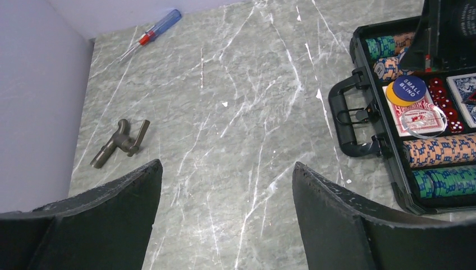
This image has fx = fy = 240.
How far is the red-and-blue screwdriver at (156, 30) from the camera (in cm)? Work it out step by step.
Physical span ≈ 18.5 cm
Endpoints: (118, 60), (180, 12)
Apparent span = √((180 − 118)² + (60 − 12)²) = 78 px
Depth = focal length × physical span ÷ apparent span = 240 × 18.5 ÷ 78 = 56.9 cm
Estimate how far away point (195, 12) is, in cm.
58.8
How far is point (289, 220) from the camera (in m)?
0.379
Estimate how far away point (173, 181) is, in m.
0.437
